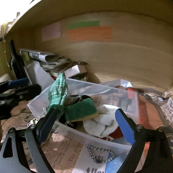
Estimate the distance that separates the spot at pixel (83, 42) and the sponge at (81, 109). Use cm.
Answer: about 28.0 cm
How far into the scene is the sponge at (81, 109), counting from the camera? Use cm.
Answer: about 15.9 cm
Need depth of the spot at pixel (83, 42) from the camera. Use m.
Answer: about 0.316 m
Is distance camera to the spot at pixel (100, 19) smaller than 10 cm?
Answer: no
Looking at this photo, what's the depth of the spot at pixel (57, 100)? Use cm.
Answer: about 17.5 cm
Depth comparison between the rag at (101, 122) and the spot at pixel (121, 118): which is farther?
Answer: the rag at (101, 122)
